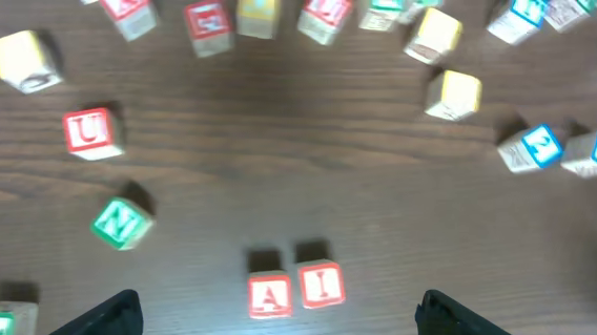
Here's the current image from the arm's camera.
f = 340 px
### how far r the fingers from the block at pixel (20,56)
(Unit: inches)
about 11.0 inches

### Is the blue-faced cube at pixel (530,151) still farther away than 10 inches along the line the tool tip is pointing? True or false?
false

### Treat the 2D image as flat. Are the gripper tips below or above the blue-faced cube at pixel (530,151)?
below

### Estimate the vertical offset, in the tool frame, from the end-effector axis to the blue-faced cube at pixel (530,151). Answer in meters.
down by 0.026 meters

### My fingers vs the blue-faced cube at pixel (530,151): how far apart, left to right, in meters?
right by 0.217 meters

